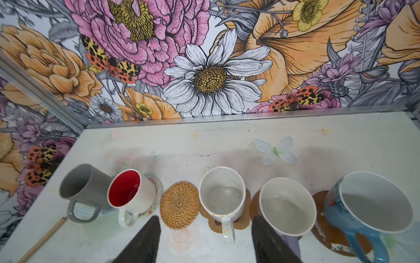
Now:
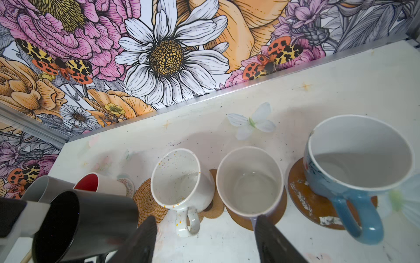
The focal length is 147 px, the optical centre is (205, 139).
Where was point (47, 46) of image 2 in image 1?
[107, 47]
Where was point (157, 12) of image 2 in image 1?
[217, 45]
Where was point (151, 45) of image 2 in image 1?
[201, 67]
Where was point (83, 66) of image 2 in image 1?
[132, 69]
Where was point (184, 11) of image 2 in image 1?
[239, 49]
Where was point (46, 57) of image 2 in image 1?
[101, 54]
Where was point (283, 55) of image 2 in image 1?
[308, 99]
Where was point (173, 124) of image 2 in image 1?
[201, 136]
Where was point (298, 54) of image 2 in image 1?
[319, 100]
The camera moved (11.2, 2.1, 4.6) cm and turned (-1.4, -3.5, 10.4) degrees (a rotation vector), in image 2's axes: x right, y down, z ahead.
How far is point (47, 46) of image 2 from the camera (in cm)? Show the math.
Same point in image 1: (107, 47)
Lens distortion: small, but non-square pixels can throw off triangulation
Depth ≈ 36.6 cm
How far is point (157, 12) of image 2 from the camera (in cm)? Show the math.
Same point in image 1: (217, 45)
Lens distortion: small, but non-square pixels can throw off triangulation
Depth ≈ 31.0 cm
